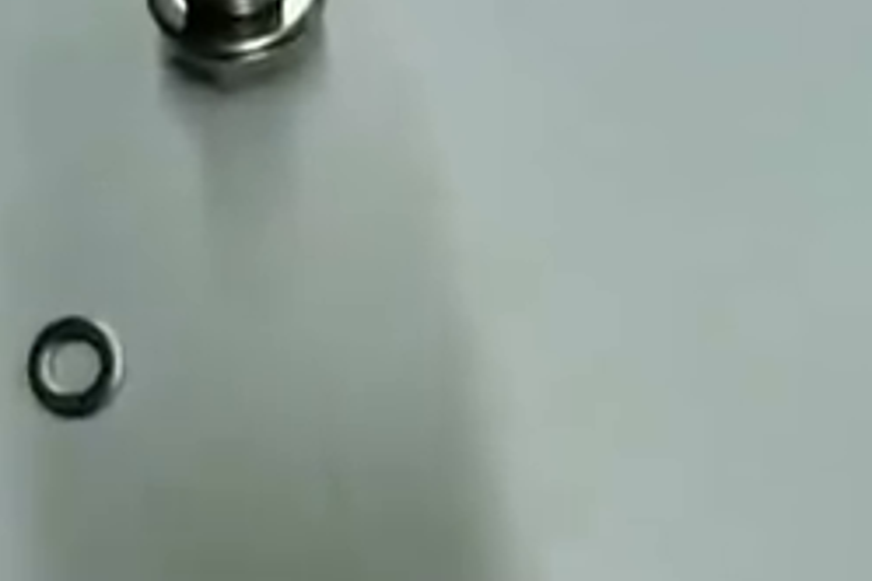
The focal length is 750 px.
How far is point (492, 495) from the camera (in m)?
0.13
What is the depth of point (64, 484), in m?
0.13
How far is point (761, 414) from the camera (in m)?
0.13
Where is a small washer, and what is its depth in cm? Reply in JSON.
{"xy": [75, 330], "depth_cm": 13.7}
